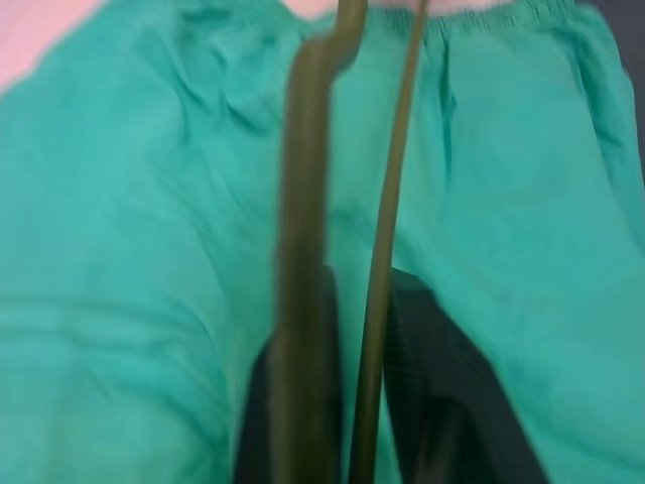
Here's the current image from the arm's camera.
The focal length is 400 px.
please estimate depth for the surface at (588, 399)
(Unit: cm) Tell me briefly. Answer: About 14 centimetres from the camera.
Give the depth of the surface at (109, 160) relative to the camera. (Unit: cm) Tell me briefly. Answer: Its depth is about 20 centimetres.
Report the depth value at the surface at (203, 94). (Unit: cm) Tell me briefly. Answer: 23 centimetres.
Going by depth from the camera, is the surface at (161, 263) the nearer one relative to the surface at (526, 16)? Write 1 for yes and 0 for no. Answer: 1
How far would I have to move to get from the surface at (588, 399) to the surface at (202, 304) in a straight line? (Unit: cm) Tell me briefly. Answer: Roughly 14 centimetres.
